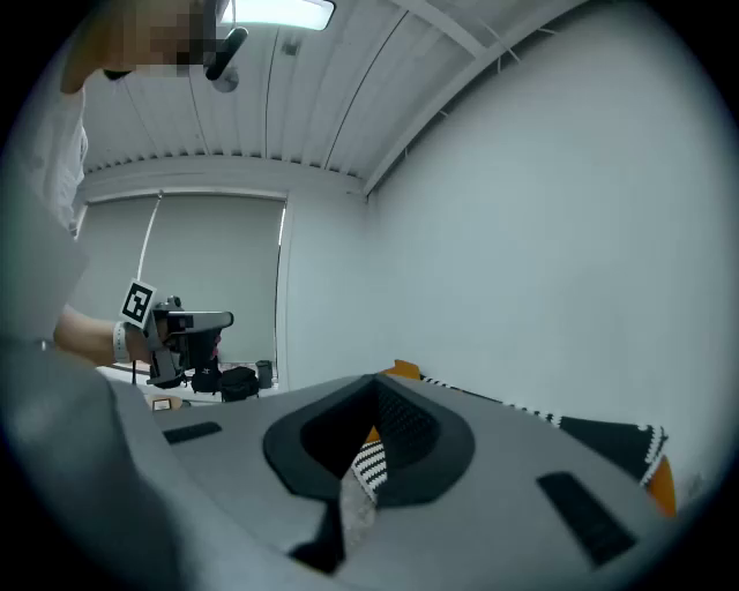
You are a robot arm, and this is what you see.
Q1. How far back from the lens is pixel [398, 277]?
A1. Looks like 154.8cm.

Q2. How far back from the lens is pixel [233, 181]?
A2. Looks like 147.6cm.

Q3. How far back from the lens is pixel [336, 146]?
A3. Looks like 147.4cm.

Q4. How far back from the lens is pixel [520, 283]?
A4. Looks like 66.4cm.

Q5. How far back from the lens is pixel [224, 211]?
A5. Looks like 150.7cm.

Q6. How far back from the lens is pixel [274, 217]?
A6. Looks like 174.5cm.

